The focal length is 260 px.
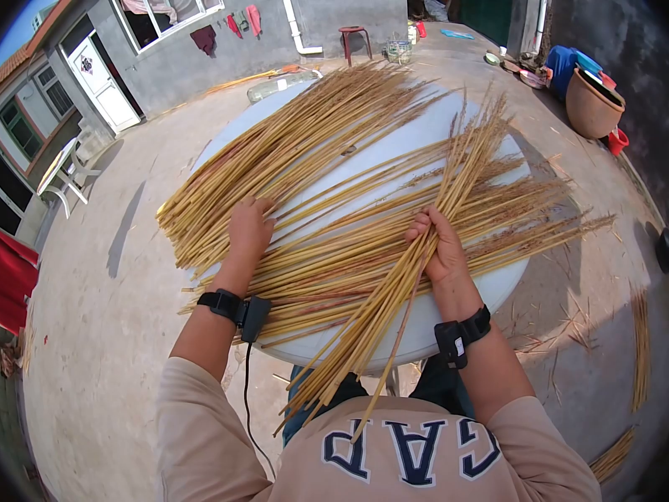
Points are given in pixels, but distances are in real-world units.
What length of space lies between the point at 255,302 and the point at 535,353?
1257mm

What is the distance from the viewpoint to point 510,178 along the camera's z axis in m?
0.455

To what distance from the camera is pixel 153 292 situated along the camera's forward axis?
1.274 meters

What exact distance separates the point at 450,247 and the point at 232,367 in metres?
1.092

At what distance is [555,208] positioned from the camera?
0.400m

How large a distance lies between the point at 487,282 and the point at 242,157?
56.9 centimetres

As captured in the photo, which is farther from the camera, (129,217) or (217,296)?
(129,217)

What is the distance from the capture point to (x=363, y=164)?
0.542 m

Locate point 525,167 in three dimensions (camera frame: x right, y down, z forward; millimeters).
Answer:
(454, -197, 462)

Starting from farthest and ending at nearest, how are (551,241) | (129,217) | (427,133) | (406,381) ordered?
(129,217) → (406,381) → (427,133) → (551,241)

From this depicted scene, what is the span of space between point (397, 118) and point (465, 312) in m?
0.499

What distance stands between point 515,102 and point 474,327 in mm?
2503

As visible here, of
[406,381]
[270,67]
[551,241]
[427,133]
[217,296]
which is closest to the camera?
[217,296]

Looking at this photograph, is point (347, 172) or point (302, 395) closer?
point (302, 395)

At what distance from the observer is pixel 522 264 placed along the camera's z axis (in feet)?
1.235

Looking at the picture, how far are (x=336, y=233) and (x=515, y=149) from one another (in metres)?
0.497

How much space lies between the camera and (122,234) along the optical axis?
59.53 inches

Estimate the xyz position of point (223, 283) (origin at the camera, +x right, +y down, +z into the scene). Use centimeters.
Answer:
(-15.7, 4.6, 33.8)

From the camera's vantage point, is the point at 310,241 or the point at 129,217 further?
the point at 129,217

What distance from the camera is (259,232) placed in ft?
1.275

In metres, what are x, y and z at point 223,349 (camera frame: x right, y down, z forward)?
(-0.153, 0.135, 0.312)

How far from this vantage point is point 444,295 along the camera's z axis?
1.138 feet

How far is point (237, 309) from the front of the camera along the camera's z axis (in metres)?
0.345
